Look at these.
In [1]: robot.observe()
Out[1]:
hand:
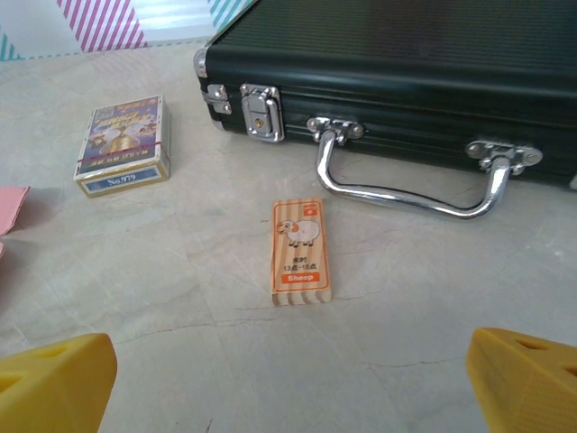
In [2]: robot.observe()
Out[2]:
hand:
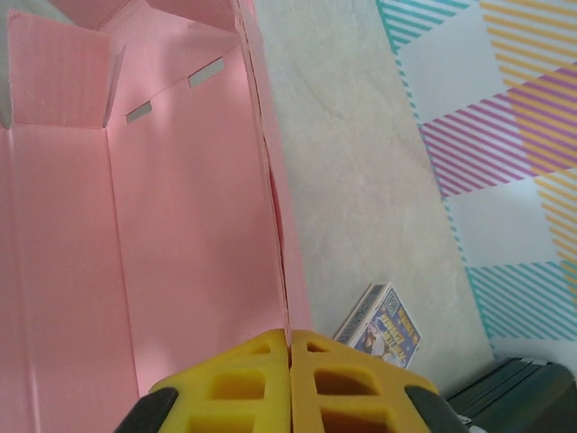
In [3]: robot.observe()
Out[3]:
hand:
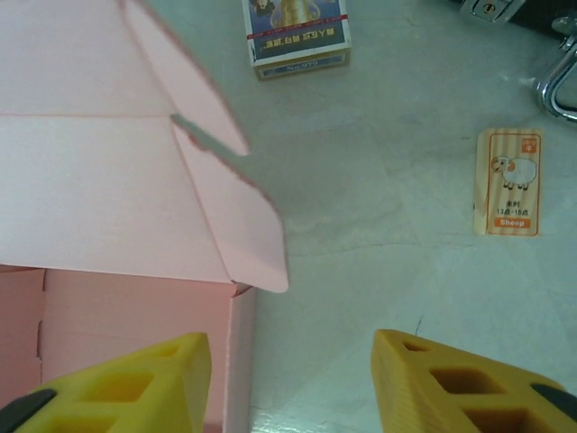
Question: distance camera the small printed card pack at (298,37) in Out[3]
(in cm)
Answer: 20.6

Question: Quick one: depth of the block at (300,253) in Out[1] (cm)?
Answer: 18.2

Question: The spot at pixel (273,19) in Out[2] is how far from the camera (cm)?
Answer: 26.7

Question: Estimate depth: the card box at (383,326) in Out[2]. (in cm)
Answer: 25.7

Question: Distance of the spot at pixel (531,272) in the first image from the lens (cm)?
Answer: 17.5

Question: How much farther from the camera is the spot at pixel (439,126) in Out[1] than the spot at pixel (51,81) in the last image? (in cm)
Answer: 10.0

